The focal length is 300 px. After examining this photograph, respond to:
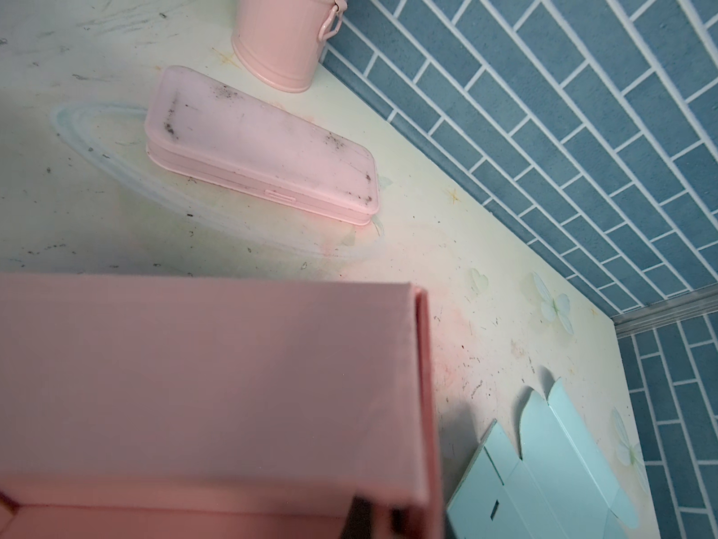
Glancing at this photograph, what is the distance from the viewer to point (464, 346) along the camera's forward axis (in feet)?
1.145

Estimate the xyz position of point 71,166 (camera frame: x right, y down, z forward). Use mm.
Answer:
(-198, -67, 240)

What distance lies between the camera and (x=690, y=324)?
1.710 feet

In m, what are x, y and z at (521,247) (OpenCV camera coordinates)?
(0.297, -0.037, 0.521)

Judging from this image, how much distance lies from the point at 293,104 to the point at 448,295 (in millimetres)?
287

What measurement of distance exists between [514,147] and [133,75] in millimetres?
472

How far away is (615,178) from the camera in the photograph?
437 mm

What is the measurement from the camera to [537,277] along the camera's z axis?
50.5 centimetres

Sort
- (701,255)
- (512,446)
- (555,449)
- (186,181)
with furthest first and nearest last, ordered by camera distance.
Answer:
(701,255)
(555,449)
(512,446)
(186,181)

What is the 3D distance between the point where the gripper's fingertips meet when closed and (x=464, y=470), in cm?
24.7

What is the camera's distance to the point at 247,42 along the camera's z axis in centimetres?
35.2

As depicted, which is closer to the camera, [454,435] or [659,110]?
[454,435]

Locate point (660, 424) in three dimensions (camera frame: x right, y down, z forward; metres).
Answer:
(0.559, 0.267, 0.490)

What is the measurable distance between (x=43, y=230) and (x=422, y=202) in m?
0.364

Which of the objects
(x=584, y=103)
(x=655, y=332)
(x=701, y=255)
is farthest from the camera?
(x=655, y=332)

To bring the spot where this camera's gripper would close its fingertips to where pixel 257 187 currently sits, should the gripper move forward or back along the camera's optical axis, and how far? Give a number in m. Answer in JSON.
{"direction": "forward", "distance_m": 0.196}

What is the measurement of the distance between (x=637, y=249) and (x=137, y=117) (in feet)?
2.393

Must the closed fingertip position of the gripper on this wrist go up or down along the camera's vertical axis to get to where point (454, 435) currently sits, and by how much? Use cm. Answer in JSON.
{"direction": "down", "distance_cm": 10.2}

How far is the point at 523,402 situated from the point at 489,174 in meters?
0.345

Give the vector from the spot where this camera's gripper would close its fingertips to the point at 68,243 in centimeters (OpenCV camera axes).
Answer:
(-19.4, -6.9, 12.8)

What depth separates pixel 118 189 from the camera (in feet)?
0.815

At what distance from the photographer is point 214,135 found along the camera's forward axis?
27.0cm

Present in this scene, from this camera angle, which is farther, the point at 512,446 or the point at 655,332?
the point at 655,332

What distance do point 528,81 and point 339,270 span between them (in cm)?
35.6

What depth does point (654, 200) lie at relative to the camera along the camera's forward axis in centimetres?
43.8

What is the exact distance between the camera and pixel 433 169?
480 mm
